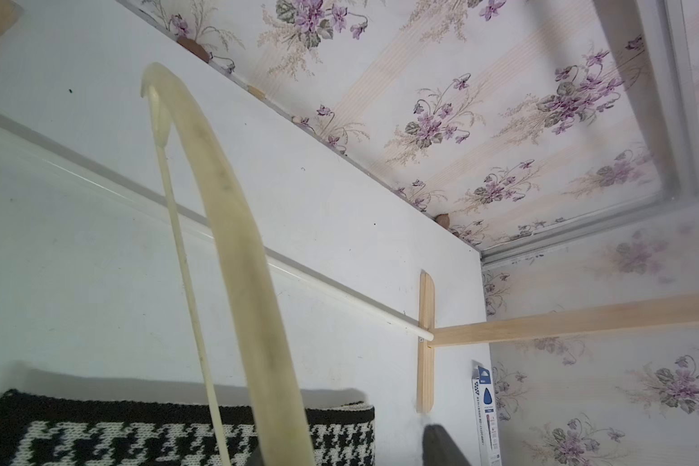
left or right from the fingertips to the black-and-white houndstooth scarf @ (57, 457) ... Left
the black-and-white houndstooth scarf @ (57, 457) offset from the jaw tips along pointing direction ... 6 cm
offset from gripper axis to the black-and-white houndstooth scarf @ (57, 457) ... Left: 20 cm / down: 11 cm
